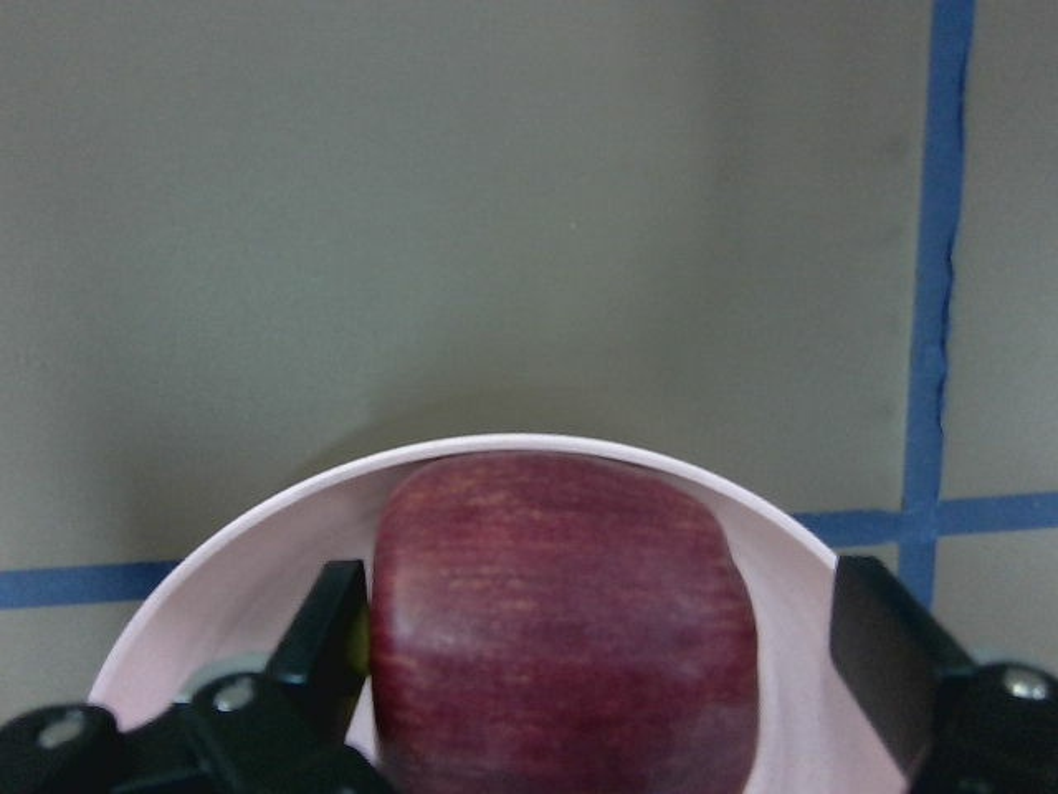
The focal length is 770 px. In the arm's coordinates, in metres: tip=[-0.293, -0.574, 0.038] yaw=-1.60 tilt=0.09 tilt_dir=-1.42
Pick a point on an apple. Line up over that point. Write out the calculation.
Apple: pixel (561, 629)
Where the gripper would land: (598, 582)
Offset right in the image ≈ -0.011 m
Offset up in the image ≈ 0.008 m (measured parallel to the ground, though from here the point appears below the landing spot)
Image right, in the arm's axes = (cos(yaw), sin(yaw)) = (cos(-1.60), sin(-1.60)) = (-0.029, -1.000)
Image up, in the arm's axes = (-sin(yaw), cos(yaw)) = (1.000, -0.029)
Move = offset right × image right + offset up × image up = -0.011 × (-0.029, -1.000) + 0.008 × (1.000, -0.029) = (0.008, 0.011) m
Target = tip + move = (-0.293, -0.574) + (0.008, 0.011) = (-0.285, -0.563) m
Length of the move = √(0.008² + 0.011²) = 0.014 m
Lined up to begin with (within 0.02 m)? 0.014 < 0.02, so yes
